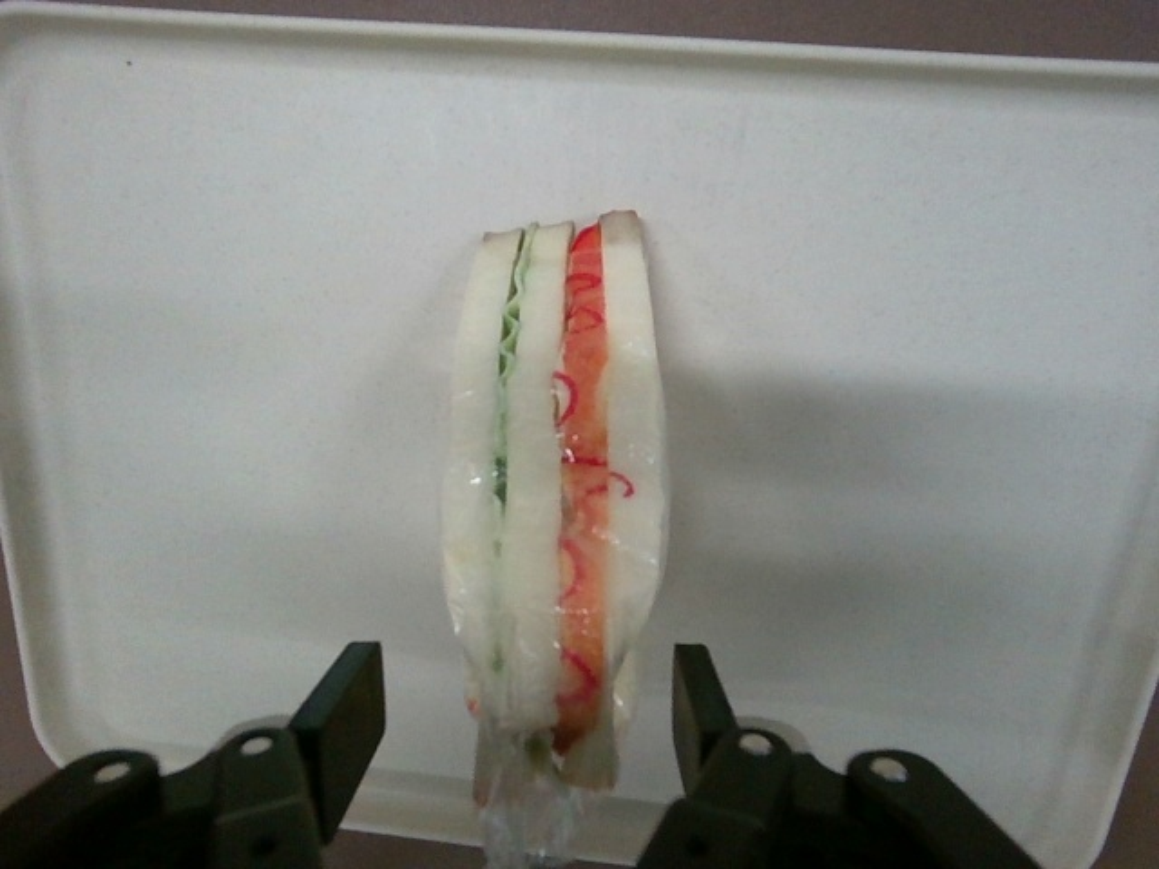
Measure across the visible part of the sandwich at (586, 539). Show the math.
Actual size ≈ 4.9 cm
Edge pixels: (442, 539), (665, 539)
Apparent size = 665 - 442 = 223 px
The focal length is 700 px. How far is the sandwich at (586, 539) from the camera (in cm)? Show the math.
Depth = focal length · actual size / apparent size = 700 · 4.9 / 223 = 15.4 cm
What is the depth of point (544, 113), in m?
0.199
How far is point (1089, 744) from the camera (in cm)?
23.4
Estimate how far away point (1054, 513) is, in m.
0.216
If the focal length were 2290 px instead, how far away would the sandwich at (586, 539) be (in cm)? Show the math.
Depth = focal length · actual size / apparent size = 2290 · 4.9 / 223 = 50.3 cm
